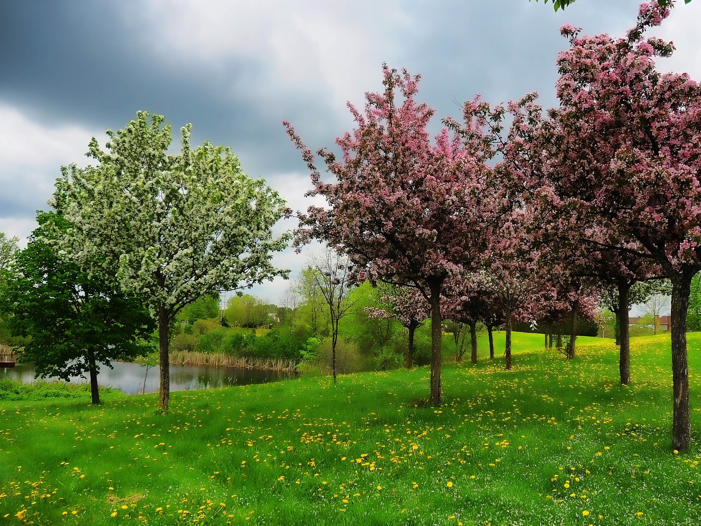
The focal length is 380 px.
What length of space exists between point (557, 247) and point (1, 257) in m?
64.5

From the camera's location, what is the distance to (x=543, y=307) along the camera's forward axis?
3618 cm

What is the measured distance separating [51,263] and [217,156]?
11185 millimetres

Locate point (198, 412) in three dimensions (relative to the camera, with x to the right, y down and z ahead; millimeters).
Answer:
(-6689, 6649, 17531)

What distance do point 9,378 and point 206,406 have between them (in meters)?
35.8

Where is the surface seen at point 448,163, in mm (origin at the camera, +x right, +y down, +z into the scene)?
(4010, -4032, 15281)

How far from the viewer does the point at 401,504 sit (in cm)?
731

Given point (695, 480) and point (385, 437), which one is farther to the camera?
point (385, 437)

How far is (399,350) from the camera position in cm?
5186

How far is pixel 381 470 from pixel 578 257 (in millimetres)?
10060

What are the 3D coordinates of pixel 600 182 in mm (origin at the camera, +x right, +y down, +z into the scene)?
(7597, -2458, 11190)

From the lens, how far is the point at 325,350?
48.3 m

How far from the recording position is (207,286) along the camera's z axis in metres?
18.8

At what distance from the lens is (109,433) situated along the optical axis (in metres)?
14.9

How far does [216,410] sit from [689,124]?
65.7ft

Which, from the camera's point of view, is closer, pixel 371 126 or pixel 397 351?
pixel 371 126

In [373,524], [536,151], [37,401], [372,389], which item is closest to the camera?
[373,524]

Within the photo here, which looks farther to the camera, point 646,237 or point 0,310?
point 0,310

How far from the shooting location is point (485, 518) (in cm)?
656

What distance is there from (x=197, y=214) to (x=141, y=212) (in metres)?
2.34

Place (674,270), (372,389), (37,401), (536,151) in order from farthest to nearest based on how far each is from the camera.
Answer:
(37,401) → (372,389) → (536,151) → (674,270)

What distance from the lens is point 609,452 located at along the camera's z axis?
9362 millimetres

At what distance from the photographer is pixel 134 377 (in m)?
57.9
